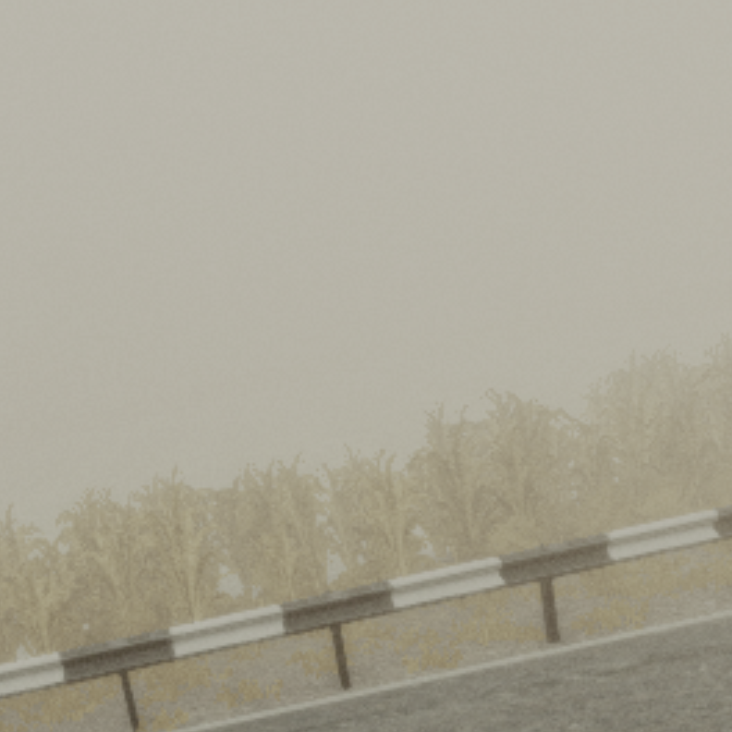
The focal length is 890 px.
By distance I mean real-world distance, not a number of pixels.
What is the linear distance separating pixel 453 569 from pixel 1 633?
6.19m

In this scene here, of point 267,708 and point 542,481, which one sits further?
point 542,481

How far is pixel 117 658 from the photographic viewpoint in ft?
23.7

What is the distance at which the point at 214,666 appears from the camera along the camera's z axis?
911 centimetres

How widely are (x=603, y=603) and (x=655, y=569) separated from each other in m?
0.69

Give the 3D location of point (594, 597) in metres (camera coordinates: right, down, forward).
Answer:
(2.38, 2.53, 9.82)

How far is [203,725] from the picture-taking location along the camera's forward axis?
7.21m

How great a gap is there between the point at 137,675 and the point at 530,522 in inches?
199

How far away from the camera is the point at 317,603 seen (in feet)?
25.1

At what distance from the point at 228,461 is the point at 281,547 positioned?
2251 centimetres

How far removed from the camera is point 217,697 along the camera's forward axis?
26.4ft

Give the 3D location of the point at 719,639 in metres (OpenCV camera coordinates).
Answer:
(2.86, 2.32, 7.74)

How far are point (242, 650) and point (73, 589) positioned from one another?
2.61 meters

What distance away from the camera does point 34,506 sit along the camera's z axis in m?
29.5
